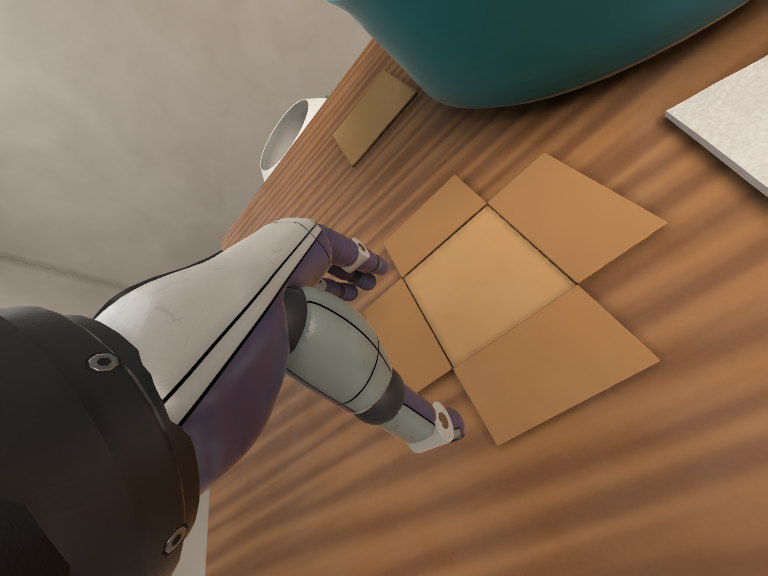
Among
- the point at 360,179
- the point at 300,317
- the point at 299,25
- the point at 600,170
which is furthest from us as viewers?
the point at 299,25

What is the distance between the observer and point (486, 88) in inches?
8.94

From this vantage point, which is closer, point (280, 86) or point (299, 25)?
point (299, 25)

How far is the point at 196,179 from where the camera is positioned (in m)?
1.757

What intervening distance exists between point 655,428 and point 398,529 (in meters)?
0.172

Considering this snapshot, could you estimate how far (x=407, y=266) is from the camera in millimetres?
268

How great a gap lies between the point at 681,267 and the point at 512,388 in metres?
0.113

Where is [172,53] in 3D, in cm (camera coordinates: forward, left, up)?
(134.1, 103.0, 114.2)

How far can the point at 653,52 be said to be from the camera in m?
0.177

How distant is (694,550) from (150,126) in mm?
2210

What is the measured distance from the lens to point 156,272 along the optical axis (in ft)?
6.919

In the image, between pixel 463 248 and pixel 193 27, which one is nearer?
pixel 463 248

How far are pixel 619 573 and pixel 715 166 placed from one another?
0.217m

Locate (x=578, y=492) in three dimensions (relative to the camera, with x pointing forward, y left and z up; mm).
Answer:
(145, -103, -108)

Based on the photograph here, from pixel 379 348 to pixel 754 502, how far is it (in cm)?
16.8

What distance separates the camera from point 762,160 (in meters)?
0.140

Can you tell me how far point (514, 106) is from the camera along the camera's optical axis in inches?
10.16

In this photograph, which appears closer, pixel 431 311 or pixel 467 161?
pixel 431 311

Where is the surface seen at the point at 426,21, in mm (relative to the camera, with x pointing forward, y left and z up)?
(186, -29, 180)

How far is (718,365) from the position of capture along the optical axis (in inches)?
5.13

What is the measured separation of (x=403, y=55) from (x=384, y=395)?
0.922 ft

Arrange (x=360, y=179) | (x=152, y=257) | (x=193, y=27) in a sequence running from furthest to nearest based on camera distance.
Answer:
(x=152, y=257)
(x=193, y=27)
(x=360, y=179)

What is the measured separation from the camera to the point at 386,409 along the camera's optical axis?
0.097 metres
